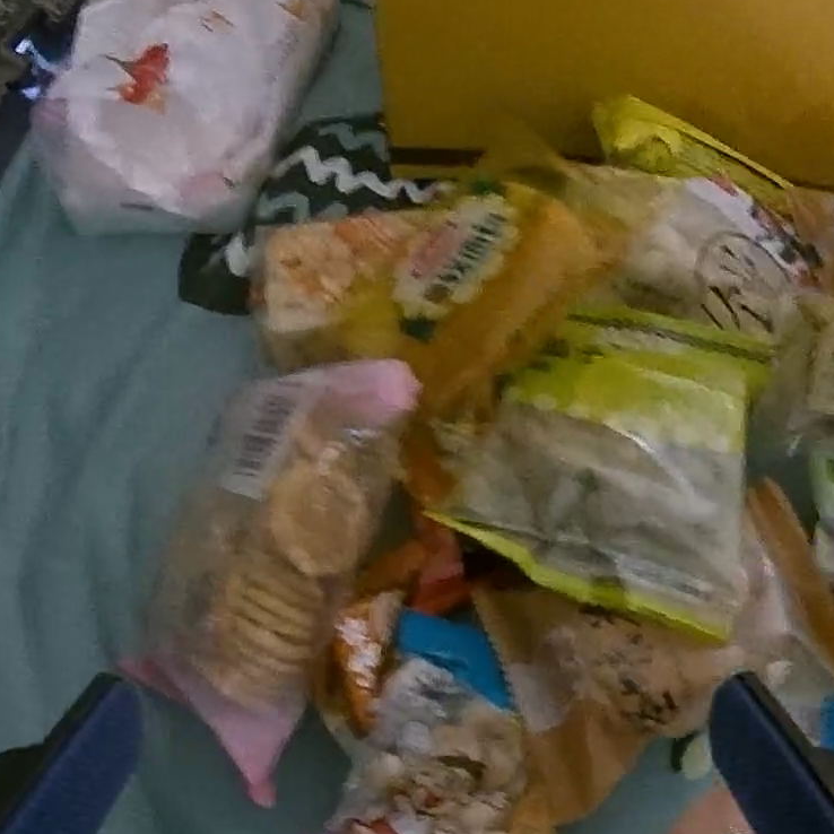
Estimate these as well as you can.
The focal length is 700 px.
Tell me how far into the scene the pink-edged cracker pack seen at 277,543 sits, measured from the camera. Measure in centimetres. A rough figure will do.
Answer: That's 16 centimetres.
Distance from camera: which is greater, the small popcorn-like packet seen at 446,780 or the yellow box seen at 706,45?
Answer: I'd go with the yellow box.
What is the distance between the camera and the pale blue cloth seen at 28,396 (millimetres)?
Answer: Close to 238 millimetres.
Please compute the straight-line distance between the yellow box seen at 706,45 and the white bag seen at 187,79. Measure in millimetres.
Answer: Best guess: 200 millimetres.
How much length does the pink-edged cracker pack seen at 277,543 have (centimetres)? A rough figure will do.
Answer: 9 centimetres end to end.
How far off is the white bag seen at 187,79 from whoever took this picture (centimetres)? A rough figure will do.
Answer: It's 24 centimetres away.
